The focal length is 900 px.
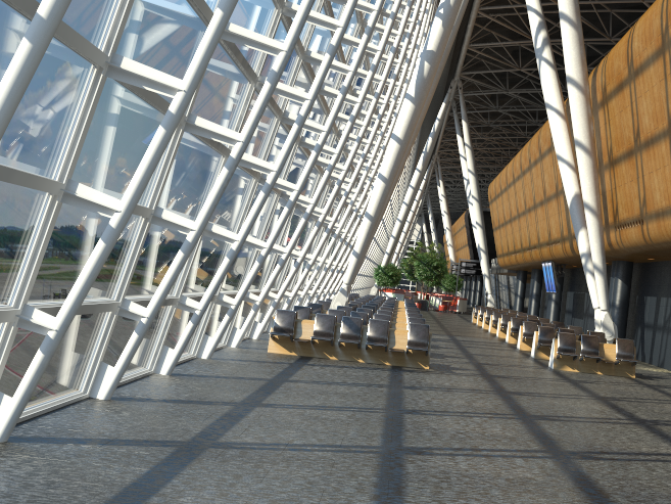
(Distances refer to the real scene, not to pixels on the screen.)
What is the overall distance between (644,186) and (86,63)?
16318 mm

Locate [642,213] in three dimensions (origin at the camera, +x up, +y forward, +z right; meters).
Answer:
(0.92, 21.33, 7.31)

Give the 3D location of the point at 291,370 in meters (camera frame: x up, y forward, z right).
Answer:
(-2.00, 15.13, -0.74)

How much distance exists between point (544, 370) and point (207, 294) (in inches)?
395

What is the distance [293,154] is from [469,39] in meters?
31.1

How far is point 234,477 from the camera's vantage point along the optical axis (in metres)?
7.07

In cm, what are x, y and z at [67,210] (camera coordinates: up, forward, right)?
(37, 806, -237)

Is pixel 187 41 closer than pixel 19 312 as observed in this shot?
No

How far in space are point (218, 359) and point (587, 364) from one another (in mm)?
9426

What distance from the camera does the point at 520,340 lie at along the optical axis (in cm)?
2686

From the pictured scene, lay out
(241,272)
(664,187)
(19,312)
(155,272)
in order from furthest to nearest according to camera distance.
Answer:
(664,187) > (241,272) > (155,272) > (19,312)

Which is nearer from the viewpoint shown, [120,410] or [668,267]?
[120,410]

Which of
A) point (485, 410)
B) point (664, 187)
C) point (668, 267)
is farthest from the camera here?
point (668, 267)

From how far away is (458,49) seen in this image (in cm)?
4915

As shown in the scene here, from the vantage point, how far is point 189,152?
11183 mm

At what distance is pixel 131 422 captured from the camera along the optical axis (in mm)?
8996

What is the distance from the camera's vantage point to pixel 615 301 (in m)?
28.3

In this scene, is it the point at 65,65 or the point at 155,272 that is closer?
the point at 65,65

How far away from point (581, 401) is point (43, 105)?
10717 mm

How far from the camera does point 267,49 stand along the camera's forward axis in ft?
33.7

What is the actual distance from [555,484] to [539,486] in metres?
0.23

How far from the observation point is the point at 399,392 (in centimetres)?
1363

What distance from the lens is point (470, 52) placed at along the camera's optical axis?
58.7 meters
